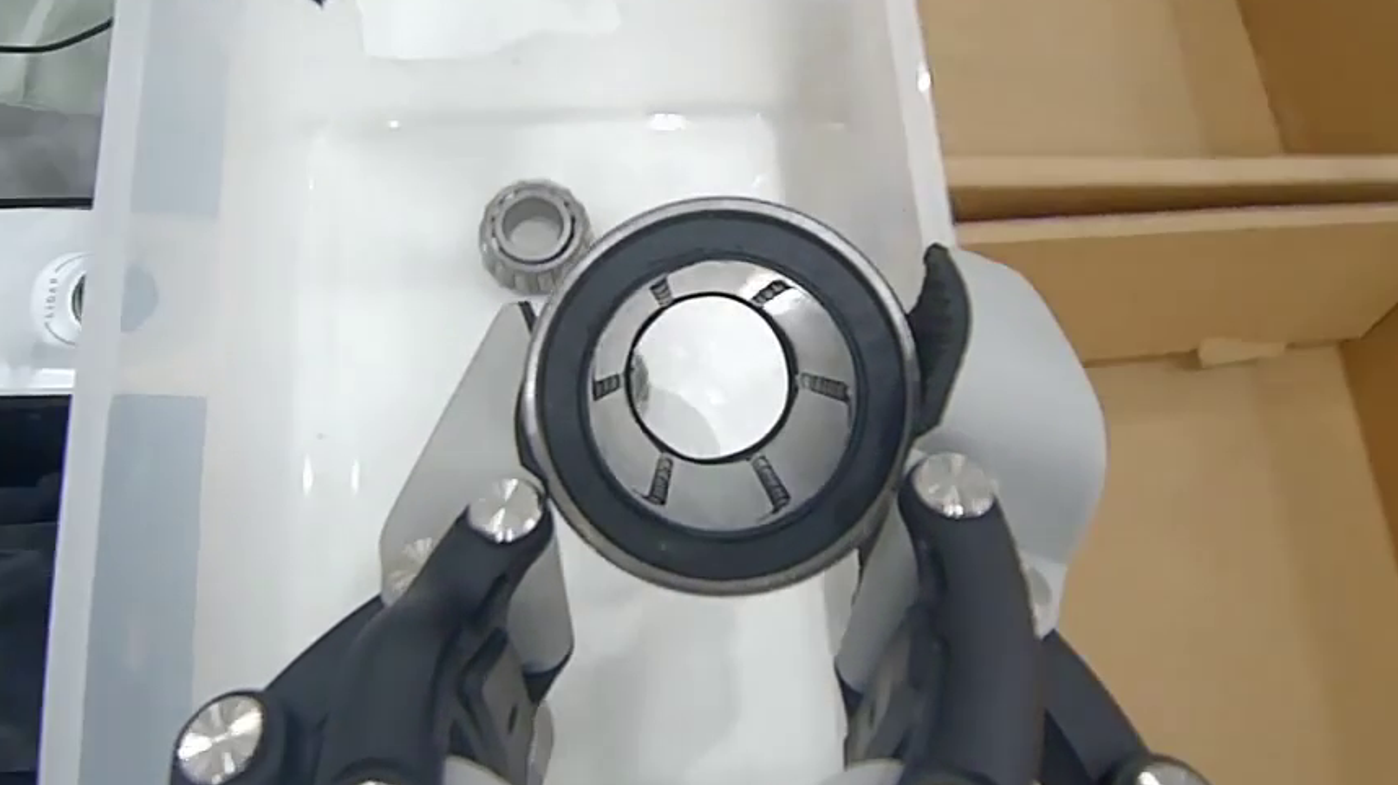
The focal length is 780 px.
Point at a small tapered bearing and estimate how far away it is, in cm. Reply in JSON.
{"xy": [525, 243], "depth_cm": 26.7}
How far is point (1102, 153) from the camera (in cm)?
29.8
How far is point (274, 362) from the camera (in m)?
0.256
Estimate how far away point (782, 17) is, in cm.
24.3
